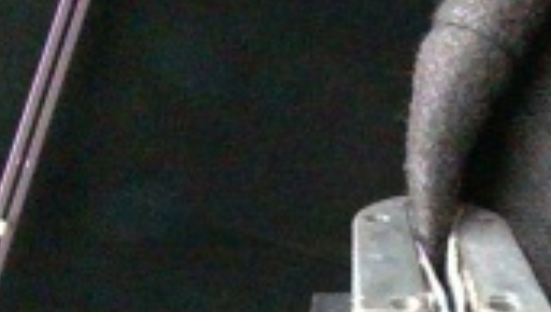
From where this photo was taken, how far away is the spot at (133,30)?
1.18 metres.
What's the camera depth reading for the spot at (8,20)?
Its depth is about 1.14 metres.
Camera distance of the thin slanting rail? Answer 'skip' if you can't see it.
It's about 1.15 metres away.
